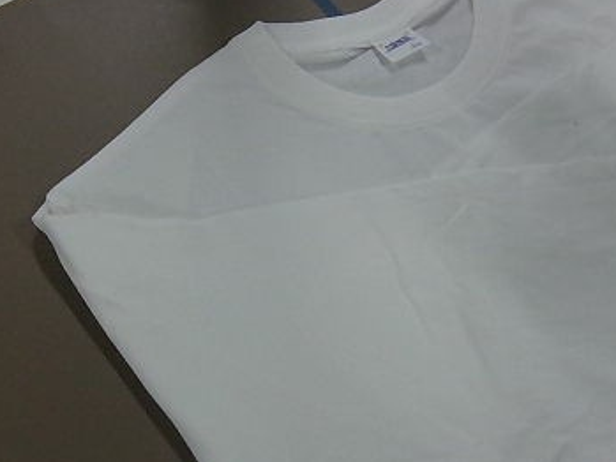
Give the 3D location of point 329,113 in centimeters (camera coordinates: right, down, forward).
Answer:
(1.3, -7.2, 51.2)

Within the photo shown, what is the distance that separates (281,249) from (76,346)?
12.4 centimetres

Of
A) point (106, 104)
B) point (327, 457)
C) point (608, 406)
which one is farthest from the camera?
point (106, 104)

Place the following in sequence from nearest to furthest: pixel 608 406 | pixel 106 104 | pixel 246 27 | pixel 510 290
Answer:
pixel 608 406, pixel 510 290, pixel 106 104, pixel 246 27

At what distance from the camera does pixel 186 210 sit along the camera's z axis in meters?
0.466

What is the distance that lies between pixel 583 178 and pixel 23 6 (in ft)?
1.208

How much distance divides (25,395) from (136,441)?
6.2cm

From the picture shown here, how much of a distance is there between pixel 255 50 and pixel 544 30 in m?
0.195

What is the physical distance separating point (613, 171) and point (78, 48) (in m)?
0.339

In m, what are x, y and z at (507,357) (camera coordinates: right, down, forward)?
(0.106, 0.067, 0.443)

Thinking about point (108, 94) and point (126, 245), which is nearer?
point (126, 245)

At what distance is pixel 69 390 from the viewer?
40.7 cm

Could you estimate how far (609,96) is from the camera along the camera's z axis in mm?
543

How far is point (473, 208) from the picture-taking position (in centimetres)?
49.0

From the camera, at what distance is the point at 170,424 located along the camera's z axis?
0.405m

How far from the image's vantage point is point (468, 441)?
41.8 centimetres

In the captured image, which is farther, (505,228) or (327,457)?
(505,228)

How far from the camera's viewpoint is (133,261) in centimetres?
44.6

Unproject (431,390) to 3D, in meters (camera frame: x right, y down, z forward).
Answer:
(0.064, 0.083, 0.430)

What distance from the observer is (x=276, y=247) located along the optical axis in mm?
461

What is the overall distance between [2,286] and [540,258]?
300 mm

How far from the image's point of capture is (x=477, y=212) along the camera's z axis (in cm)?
48.8

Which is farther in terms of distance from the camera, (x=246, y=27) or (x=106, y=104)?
(x=246, y=27)
